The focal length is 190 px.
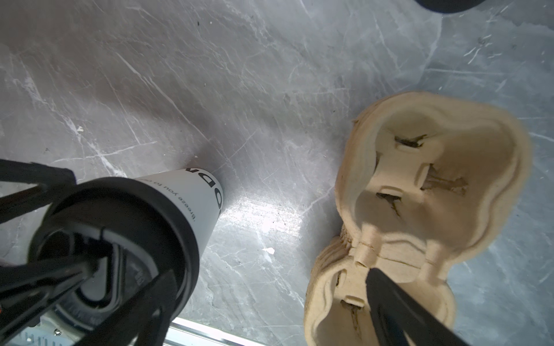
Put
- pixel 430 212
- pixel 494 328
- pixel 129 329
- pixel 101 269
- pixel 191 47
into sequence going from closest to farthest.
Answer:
pixel 129 329, pixel 101 269, pixel 430 212, pixel 191 47, pixel 494 328

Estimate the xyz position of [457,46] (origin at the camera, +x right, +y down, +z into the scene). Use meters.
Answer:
(0.162, -0.099, 0.168)

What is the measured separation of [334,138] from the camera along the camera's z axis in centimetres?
19.2

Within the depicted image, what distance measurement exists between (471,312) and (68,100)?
0.491 m

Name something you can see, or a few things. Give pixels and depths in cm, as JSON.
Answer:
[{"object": "black lid", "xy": [120, 227], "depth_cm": 9.1}]

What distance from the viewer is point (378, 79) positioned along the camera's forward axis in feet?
0.587

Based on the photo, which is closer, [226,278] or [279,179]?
[279,179]

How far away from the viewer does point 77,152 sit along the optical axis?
0.224m

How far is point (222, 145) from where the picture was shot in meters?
0.205

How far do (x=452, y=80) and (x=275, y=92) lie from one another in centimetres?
15.8

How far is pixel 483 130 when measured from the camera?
12.1 cm

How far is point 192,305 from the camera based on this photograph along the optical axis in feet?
0.812

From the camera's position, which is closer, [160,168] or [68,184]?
[68,184]

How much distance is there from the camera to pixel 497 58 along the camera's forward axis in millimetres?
167

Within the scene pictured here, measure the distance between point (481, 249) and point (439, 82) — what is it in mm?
131

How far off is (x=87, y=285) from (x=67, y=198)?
0.043m

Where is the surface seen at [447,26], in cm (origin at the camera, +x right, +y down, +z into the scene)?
(15.1, -11.4, 16.6)

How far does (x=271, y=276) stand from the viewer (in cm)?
22.8
